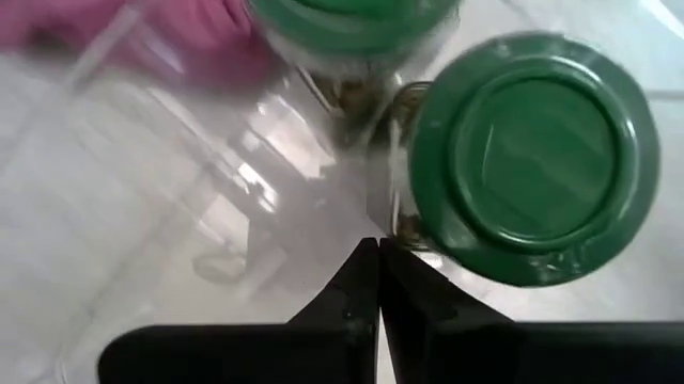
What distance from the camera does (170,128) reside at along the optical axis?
169 mm

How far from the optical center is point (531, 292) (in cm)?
17.5

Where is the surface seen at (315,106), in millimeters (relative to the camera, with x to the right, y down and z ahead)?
(-16, -43, 169)

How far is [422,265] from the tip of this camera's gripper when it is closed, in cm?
2.7

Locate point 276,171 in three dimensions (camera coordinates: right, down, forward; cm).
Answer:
(-3.5, -1.1, 17.0)

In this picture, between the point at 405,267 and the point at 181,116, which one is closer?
the point at 405,267

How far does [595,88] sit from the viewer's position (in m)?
0.074

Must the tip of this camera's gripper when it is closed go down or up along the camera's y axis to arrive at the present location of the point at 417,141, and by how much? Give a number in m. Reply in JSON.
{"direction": "up", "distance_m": 0.030}

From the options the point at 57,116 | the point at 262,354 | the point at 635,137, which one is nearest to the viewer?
the point at 262,354

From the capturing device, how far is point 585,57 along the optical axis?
0.248 feet

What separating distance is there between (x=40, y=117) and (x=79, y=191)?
0.040 m

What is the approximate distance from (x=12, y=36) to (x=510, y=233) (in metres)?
0.201

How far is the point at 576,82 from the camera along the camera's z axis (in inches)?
2.89

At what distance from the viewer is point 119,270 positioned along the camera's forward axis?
0.171 m

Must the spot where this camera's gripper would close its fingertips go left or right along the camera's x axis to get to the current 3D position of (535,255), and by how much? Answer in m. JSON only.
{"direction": "right", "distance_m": 0.032}

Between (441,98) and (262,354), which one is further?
(441,98)

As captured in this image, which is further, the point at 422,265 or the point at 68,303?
the point at 68,303

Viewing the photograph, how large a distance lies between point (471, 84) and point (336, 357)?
6.4cm

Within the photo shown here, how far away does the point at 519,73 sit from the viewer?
0.074 m

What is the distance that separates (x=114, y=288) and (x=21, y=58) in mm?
121

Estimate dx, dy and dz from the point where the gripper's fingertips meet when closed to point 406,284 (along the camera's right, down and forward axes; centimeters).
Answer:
(0.2, 0.1, -3.5)

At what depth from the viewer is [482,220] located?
0.251ft

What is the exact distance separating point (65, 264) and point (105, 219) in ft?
0.098

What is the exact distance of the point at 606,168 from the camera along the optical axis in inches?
2.96

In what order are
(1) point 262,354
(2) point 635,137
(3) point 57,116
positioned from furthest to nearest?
(3) point 57,116, (2) point 635,137, (1) point 262,354

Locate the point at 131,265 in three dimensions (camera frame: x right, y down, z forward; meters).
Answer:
(-0.107, 0.036, 0.171)

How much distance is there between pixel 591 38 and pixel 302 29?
0.163 m
